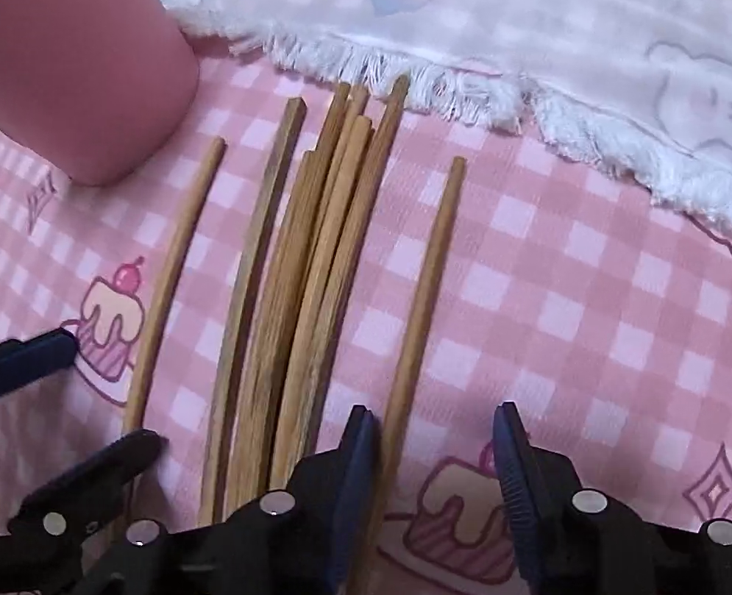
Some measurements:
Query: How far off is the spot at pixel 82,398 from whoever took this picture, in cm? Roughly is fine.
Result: around 15cm
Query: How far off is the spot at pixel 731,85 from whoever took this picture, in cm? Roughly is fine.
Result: around 12cm
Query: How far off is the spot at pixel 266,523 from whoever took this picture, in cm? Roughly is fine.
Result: around 7cm
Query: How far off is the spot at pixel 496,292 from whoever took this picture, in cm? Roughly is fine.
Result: around 13cm
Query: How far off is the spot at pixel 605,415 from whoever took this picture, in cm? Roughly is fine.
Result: around 11cm
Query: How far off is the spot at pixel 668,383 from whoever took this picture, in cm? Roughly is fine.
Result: around 11cm
